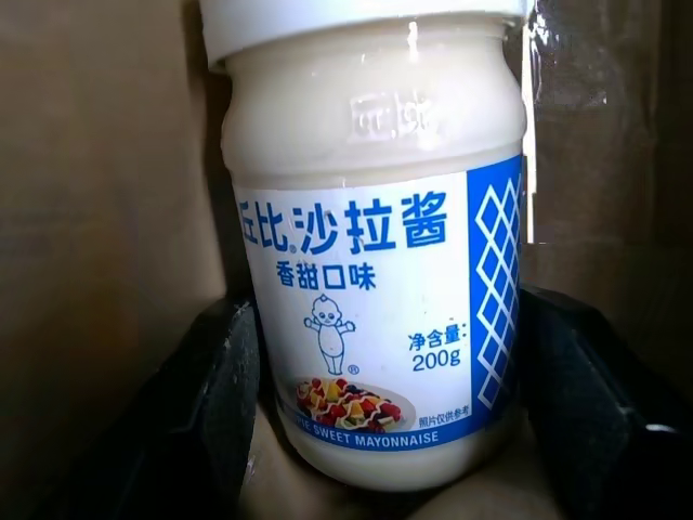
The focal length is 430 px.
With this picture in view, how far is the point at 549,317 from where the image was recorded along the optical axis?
76 millimetres

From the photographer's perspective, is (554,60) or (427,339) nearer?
(427,339)

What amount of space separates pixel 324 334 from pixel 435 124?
0.038m

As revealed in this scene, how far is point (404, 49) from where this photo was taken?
6.1cm

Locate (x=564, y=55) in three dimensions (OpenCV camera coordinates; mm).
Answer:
(55, -51, 104)

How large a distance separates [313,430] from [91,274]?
49 mm

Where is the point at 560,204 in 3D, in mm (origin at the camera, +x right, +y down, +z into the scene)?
(56, -15, 109)

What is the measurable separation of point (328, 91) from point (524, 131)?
0.036 m

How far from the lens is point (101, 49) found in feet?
0.225

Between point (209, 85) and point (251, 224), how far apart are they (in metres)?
0.030

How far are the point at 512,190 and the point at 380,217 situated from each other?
2.5 cm

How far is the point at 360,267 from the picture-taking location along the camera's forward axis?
0.067 meters

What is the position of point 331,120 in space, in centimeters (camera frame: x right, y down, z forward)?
(-0.1, -2.0, 6.2)

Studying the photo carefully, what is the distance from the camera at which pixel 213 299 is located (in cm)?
8.7

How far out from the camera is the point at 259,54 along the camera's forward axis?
0.066 meters

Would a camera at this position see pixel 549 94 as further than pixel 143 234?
Yes

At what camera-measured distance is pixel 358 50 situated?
0.200 feet

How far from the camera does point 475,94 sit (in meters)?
0.065

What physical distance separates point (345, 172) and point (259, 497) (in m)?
0.070

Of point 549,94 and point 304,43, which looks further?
point 549,94

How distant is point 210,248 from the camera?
8.8 cm
